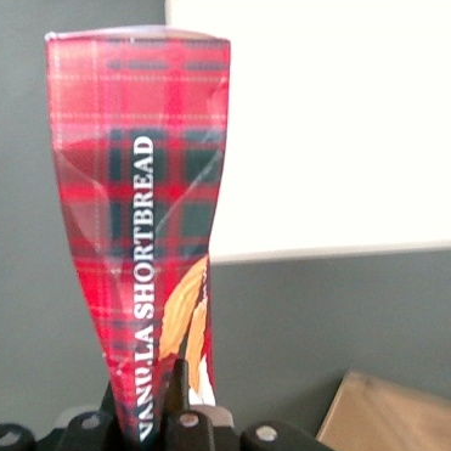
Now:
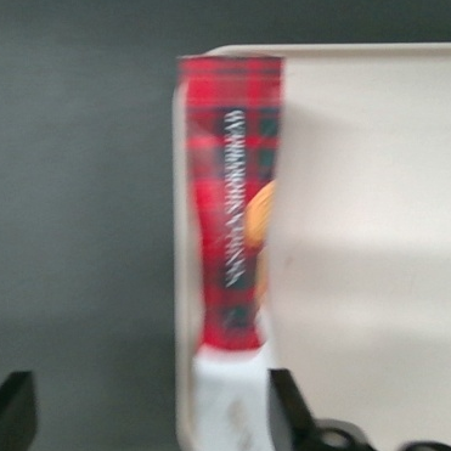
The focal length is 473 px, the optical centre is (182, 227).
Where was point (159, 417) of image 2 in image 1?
hidden
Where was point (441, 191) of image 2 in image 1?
[348, 55]
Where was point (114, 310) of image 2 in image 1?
hidden
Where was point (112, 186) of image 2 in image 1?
hidden
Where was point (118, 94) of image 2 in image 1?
out of view
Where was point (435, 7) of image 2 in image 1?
out of view
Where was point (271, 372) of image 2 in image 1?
on the gripper
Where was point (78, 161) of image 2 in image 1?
hidden
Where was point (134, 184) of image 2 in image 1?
hidden
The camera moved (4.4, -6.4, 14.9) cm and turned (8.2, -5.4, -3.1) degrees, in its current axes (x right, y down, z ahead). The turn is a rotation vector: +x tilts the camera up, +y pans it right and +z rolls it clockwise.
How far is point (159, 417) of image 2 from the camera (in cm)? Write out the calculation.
Match in image 1: hidden, so can't triangulate
Depth ~ 30.0 cm
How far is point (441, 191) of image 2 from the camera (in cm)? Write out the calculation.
Match in image 1: (348, 55)
Lens distortion: small
Corrected for the turn = (348, 55) rotated by (-8.2, 5.4, 3.1) degrees = (400, 134)
Parallax in y = 134 - 191 = -57 px
Pixels from centre = 134 - 227 = -93 px
Depth = (focal length * move down - pixels from centre * move ahead) / parallax = (473 * (-6.4) - (-93) * 14.9) / (-57) = (-3027.2 - (-1385.7)) / (-57) = -1641.5 / (-57) = 28.8 cm
